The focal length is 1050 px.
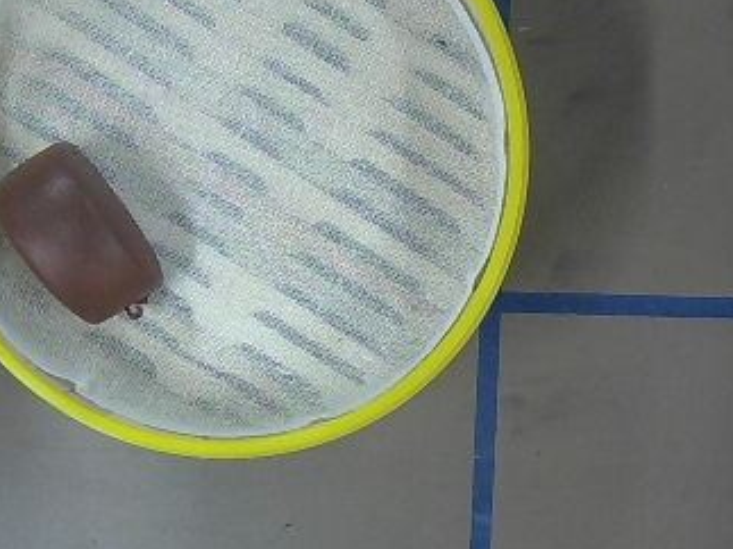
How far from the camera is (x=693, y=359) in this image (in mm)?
483

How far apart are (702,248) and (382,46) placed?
185mm

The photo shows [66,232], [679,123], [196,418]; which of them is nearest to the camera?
[66,232]

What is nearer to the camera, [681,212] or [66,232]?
[66,232]

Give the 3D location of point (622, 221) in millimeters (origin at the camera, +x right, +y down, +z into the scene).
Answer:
(119, -25, 485)

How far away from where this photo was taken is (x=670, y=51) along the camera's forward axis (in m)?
0.483

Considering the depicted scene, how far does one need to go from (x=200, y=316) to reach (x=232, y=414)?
40 mm

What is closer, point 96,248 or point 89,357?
point 96,248

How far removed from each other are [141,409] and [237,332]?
0.046 metres

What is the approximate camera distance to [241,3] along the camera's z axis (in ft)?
1.336

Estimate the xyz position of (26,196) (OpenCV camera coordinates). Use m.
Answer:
(-0.118, -0.027, 0.378)

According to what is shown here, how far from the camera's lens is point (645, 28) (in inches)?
19.05

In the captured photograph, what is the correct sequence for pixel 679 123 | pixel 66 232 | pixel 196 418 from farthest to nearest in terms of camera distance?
pixel 679 123
pixel 196 418
pixel 66 232

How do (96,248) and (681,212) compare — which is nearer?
(96,248)

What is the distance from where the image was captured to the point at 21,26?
1.336 ft

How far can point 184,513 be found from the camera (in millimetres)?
499

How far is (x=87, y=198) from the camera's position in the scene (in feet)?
1.247

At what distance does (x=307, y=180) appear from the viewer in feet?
1.333

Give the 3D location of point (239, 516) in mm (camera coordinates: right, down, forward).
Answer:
(-61, 115, 497)

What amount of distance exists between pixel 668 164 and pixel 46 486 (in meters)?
0.329

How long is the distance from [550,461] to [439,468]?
0.053 m

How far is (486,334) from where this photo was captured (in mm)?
490

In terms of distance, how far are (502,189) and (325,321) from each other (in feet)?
0.276
